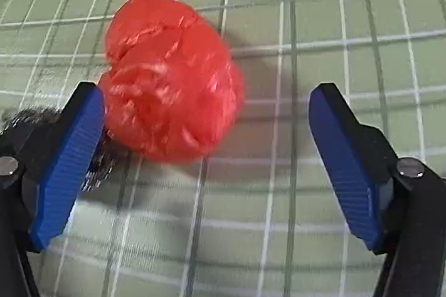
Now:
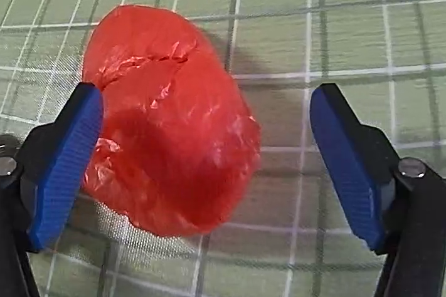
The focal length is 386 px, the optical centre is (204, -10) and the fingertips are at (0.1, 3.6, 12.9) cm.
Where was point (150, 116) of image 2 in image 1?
[160, 77]
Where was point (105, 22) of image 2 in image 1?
[122, 10]
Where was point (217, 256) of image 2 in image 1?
[213, 185]
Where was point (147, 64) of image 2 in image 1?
[160, 32]
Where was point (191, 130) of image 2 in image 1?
[191, 89]
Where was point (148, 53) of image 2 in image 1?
[161, 24]
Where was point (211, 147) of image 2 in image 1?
[206, 103]
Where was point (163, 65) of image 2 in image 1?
[172, 34]
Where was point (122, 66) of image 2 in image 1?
[140, 35]
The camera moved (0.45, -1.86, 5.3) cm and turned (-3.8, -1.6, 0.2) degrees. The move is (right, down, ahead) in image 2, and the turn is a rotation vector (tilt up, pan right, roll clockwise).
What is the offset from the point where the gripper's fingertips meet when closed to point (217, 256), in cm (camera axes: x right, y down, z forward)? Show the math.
In image 1: (213, 185)
Lens distortion: too large to triangulate
Depth ≈ 12.3 cm
Right of the camera ≈ 0.5 cm
Down from the camera ≈ 10.3 cm
Offset = (right, down, depth) - fingertips = (0.5, 10.3, 12.3) - (0.1, 3.6, 12.9) = (0.4, 6.7, -0.6) cm
Would the fingertips close on that exact spot? no
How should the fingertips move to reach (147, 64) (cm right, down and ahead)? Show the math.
In image 1: (160, 32)
Lens distortion: small
Corrected for the turn = (160, 32) rotated by (3.8, 1.6, -0.2) degrees = (171, 6)
Parallax in y = 6 - 64 = -58 px
Pixels from centre = 6 - (-10) = 16 px
Depth = (focal length · move down - pixels from centre · move ahead) / parallax = (386 · (-1.86) - 16 · 5.3) / (-58) = (-717.96 - 84.8) / (-58) = -802.76 / (-58) = 13.8 cm
Right of the camera = (x - centre x) · depth / focal length = (147 - 204) · 13.8 / 386 = -2.0 cm
Down from the camera = (y - centre y) · depth / focal length = (64 - (-10)) · 13.8 / 386 = 2.6 cm
Offset = (right, down, depth) - fingertips = (-2.0, 2.6, 13.8) - (0.1, 3.6, 12.9) = (-2.1, -1.0, 0.9) cm
Would the fingertips close on that exact spot? maybe
